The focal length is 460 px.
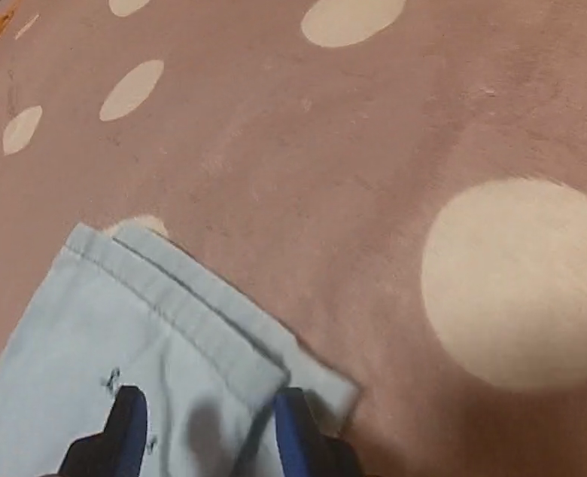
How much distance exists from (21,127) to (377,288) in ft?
1.453

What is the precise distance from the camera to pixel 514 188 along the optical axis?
0.464 ft

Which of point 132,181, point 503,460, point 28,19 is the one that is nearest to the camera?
point 503,460

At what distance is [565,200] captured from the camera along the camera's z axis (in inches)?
5.13

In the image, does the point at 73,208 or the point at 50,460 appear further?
the point at 73,208

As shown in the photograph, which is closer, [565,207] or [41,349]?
[565,207]

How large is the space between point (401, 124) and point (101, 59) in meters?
0.355

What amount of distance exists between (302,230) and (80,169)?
207mm

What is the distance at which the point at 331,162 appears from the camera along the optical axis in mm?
186

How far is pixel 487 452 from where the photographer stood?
0.337ft

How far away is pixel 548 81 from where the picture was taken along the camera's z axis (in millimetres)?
157

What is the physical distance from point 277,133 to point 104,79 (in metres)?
0.254

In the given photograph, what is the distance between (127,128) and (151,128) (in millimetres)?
31

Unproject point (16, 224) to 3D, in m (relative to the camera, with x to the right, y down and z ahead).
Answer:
(-0.213, -0.015, 0.312)

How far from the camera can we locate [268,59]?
0.260m

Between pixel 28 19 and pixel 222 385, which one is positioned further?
pixel 28 19

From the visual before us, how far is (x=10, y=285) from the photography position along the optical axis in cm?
26.6

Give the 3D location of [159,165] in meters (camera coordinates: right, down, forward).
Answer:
(-0.075, -0.042, 0.251)

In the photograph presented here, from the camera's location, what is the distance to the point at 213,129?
0.243m

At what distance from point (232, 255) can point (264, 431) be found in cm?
7.5

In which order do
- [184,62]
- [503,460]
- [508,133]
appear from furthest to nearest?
[184,62], [508,133], [503,460]

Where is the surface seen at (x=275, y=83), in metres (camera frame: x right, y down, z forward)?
(-0.008, -0.084, 0.240)

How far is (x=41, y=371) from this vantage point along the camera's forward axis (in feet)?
0.622
